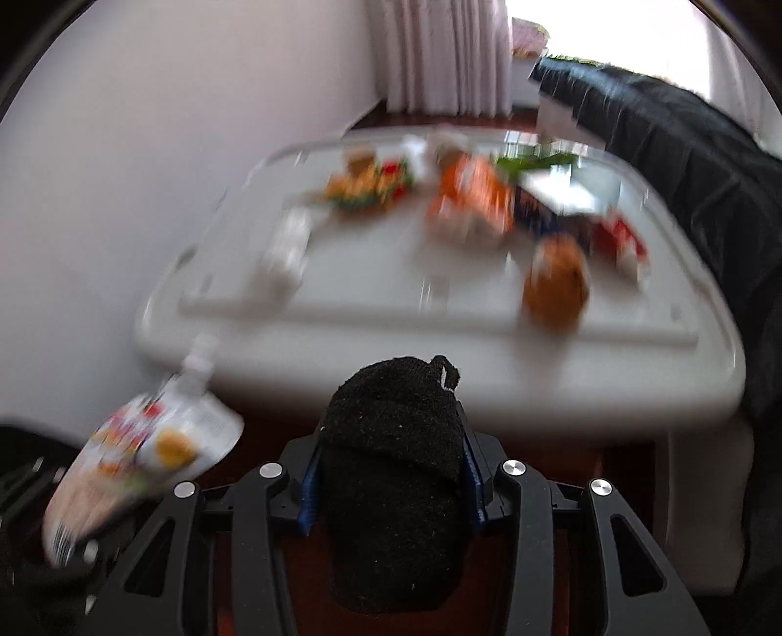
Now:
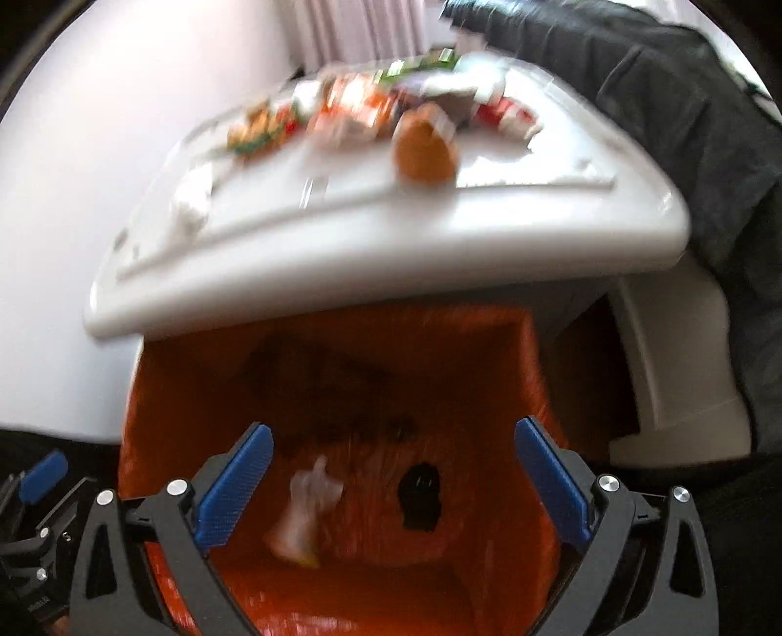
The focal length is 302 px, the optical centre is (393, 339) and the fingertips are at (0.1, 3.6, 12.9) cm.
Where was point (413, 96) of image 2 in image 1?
[547, 208]
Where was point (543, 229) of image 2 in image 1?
[641, 399]
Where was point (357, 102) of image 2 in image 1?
[483, 194]
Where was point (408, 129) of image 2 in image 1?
[555, 267]
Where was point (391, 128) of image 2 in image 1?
[512, 236]
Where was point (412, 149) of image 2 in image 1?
[551, 291]
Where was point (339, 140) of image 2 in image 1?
[465, 239]
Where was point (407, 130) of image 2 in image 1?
[555, 269]
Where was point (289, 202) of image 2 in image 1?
[404, 303]
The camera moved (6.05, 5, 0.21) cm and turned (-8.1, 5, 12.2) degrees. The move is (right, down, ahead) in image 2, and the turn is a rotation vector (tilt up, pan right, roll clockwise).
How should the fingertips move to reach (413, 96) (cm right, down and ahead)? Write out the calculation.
In image 1: (547, 208)
Lens distortion: too large to triangulate
Depth ≈ 20.1 cm
Right of the camera ≈ 1.7 cm
Down from the camera ≈ -21.5 cm
From the fingertips = (right, down, depth) - fingertips = (1.7, -21.5, 20.1) - (0.1, 3.6, 12.9) = (1.6, -25.1, 7.2) cm
Between the fingers? no
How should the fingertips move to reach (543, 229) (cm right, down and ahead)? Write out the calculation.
In image 1: (641, 399)
Lens distortion: too large to triangulate
Depth ≈ 15.6 cm
Right of the camera ≈ 8.9 cm
Down from the camera ≈ -6.6 cm
From the fingertips = (right, down, depth) - fingertips = (8.9, -6.6, 15.6) - (0.1, 3.6, 12.9) = (8.8, -10.2, 2.7) cm
Between the fingers? no
